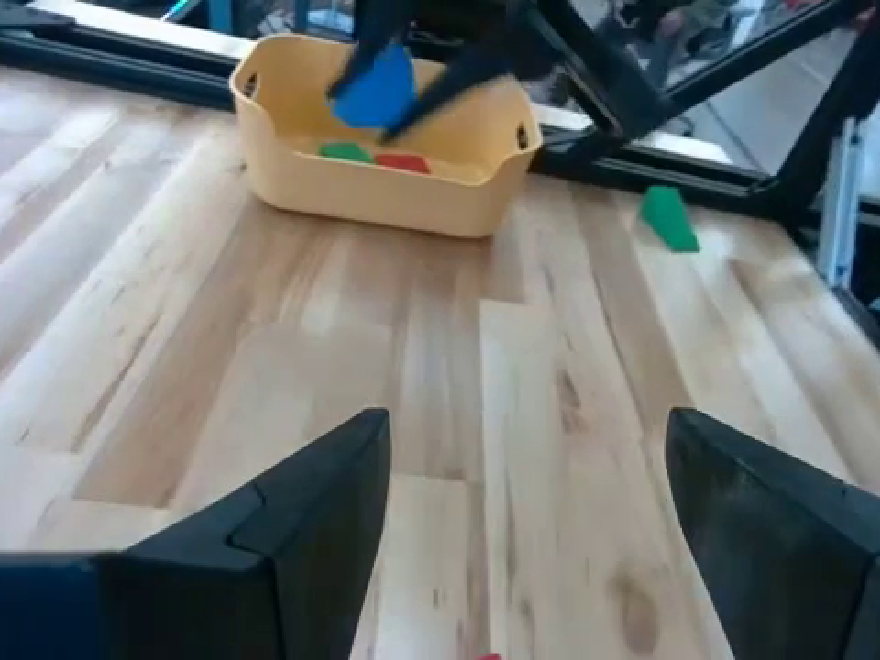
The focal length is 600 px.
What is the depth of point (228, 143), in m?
0.463
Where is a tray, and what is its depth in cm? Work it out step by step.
Location: (442, 191)
Edge pixels: (236, 110), (527, 169)
Size in the image = √((527 − 236)² + (169 − 110)²) = 297 px
Actual size ≈ 18.8 cm
Distance = focal length × actual size ÷ size in the image = 600 × 18.8 ÷ 297 = 38.0 cm
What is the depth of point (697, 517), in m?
0.093
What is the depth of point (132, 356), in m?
0.290
